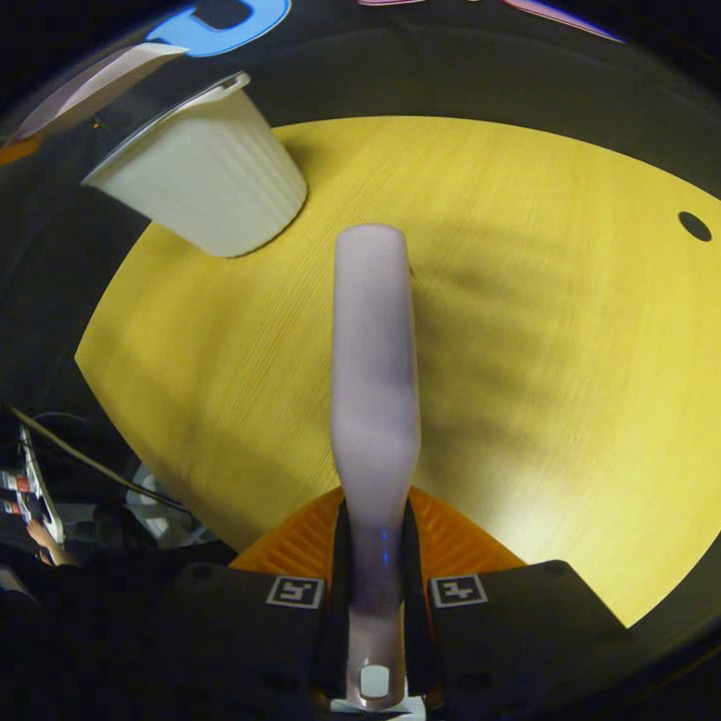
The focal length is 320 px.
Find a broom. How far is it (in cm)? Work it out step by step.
Position in the image: (375, 381)
Edge pixels: (337, 472), (412, 472)
Span in pixels = 412 - 337 = 75 px
True span ≈ 2.5 cm
Distance from the camera = focal length · true span / span in pixels = 320 · 2.5 / 75 = 10.7 cm
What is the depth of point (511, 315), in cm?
17.6
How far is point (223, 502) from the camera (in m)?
0.208
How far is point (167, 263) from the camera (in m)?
0.303
